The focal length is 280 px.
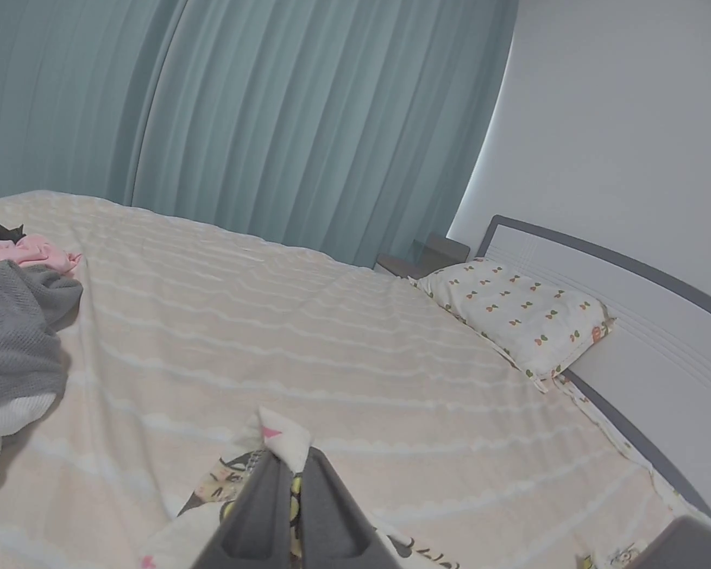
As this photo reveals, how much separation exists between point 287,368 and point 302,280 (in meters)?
0.388

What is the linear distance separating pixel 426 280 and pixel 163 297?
3.346 feet

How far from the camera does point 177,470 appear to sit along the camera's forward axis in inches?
6.17

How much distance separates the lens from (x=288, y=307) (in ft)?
1.738

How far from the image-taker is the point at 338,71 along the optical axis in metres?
1.161

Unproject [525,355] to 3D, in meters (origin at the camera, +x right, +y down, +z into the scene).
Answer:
(0.479, 0.188, 0.734)

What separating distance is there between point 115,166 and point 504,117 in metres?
1.974

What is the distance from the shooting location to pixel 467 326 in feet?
3.125

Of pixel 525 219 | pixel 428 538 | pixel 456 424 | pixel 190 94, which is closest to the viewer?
pixel 428 538

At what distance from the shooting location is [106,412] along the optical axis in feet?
0.526

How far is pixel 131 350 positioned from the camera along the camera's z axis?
0.244 meters

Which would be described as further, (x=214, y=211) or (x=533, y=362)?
(x=214, y=211)

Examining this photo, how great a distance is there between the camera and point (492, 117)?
4.839 feet

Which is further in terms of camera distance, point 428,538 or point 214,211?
point 214,211

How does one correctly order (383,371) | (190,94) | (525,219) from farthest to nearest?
(525,219) > (190,94) > (383,371)

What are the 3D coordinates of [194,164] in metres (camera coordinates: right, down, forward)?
(-0.694, -0.553, 1.072)

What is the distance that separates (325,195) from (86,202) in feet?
3.406

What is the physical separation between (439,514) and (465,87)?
1.861 meters

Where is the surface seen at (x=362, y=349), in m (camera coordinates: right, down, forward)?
(0.013, 0.111, 0.478)

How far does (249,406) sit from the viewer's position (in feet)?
0.838

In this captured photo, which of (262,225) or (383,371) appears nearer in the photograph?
(383,371)

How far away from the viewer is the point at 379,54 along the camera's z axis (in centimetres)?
117.6

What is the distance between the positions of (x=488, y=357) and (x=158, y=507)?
0.756 m
